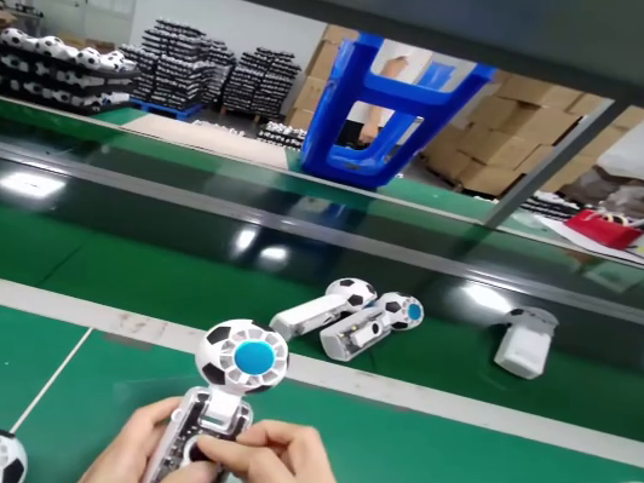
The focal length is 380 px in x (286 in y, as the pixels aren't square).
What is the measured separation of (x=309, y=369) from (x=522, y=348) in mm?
318

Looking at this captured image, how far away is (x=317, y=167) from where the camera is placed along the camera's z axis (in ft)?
3.663

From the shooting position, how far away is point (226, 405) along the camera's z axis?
9.27 inches

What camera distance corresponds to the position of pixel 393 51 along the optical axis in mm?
1808

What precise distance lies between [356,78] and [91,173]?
69.9cm

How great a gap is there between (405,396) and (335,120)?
2.931ft

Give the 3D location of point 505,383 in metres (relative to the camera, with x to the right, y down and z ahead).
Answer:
(0.244, 0.263, 0.614)

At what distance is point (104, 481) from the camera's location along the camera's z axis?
17.4 cm

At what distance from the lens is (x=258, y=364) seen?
240mm

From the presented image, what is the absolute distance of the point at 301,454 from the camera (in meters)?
0.207

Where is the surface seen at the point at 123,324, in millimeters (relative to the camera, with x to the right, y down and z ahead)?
(-206, 116, 358)

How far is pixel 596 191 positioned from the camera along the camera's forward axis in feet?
24.874

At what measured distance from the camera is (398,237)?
1.251 m

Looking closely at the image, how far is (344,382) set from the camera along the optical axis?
1.367ft

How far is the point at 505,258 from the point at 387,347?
92.0cm

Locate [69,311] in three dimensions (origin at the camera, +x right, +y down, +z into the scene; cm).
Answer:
(-25.8, 9.7, 33.9)
